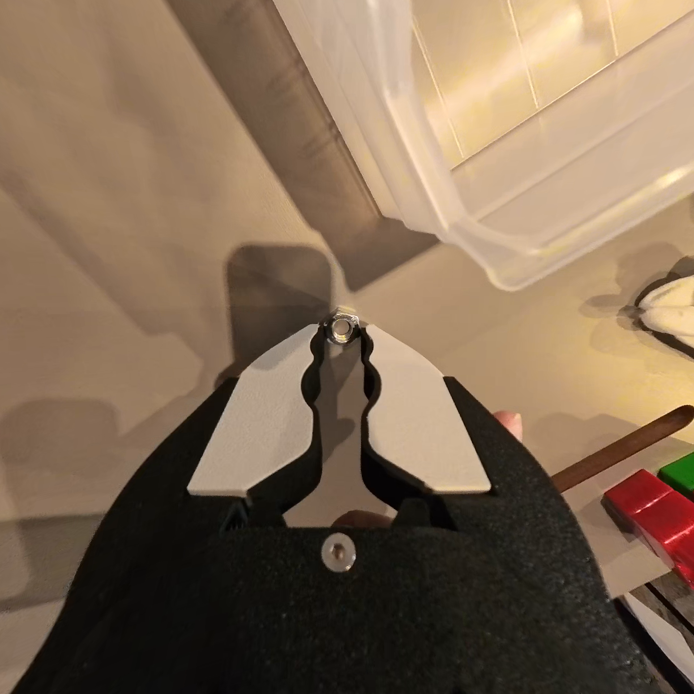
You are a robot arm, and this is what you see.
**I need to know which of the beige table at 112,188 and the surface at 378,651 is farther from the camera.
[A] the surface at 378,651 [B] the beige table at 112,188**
B

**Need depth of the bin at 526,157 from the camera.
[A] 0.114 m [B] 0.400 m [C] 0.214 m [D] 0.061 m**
A

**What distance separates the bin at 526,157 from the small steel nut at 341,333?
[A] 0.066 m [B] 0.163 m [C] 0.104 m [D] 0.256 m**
C

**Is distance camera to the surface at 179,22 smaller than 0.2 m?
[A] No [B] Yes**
B

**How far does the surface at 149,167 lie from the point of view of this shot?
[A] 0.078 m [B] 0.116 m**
B

